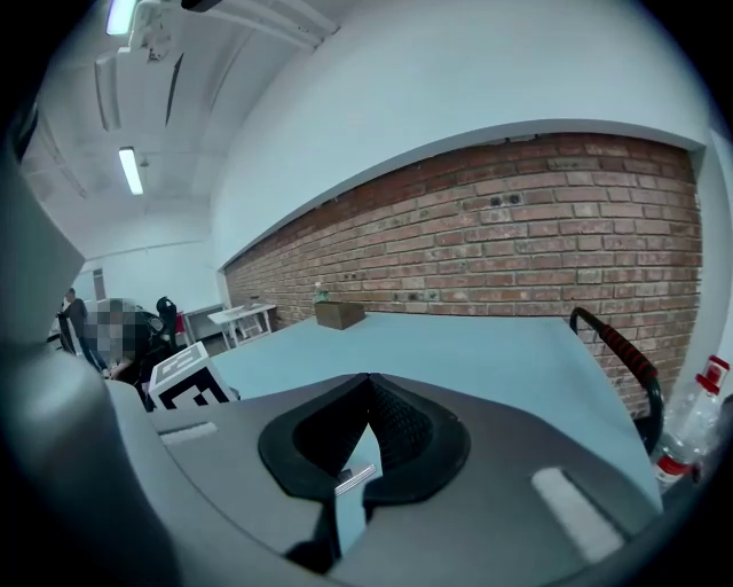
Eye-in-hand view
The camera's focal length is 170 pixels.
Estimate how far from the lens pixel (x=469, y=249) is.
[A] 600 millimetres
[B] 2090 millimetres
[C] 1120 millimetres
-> A
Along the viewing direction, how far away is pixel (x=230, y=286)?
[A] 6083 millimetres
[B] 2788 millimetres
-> B
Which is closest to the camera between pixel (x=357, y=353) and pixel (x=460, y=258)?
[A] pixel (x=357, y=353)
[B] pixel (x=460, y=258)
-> A
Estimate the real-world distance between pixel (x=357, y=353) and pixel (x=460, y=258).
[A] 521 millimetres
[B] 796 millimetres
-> A
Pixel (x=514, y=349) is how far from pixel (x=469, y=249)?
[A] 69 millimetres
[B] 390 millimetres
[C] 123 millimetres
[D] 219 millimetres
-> B
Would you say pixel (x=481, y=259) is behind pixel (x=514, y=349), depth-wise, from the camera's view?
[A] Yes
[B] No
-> A
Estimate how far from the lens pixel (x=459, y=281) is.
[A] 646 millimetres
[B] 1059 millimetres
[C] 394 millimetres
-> A
